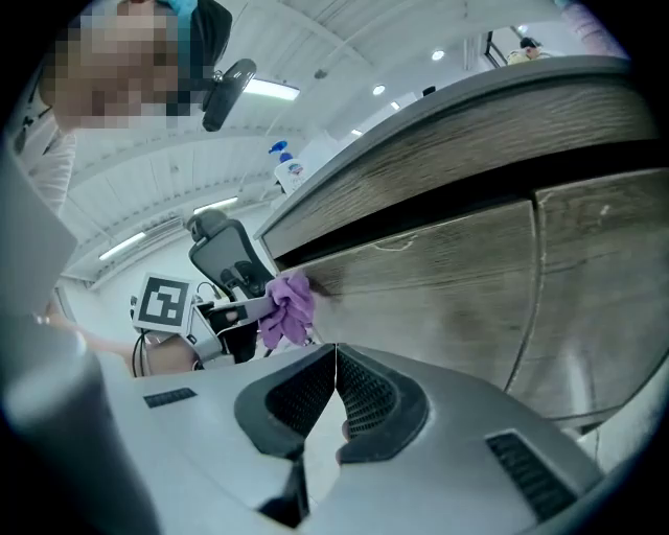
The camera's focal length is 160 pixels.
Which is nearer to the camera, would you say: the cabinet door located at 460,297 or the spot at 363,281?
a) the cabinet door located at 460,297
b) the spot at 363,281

a) the cabinet door located at 460,297

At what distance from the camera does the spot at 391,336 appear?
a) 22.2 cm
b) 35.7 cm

a) 22.2 cm

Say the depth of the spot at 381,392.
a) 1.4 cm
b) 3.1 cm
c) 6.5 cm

c) 6.5 cm

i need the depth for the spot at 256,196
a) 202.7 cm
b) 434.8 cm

b) 434.8 cm

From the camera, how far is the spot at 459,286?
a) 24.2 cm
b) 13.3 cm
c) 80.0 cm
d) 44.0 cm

b) 13.3 cm

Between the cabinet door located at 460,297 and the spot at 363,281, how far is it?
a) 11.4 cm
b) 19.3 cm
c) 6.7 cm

a) 11.4 cm

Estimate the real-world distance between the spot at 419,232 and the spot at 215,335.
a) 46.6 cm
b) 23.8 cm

b) 23.8 cm

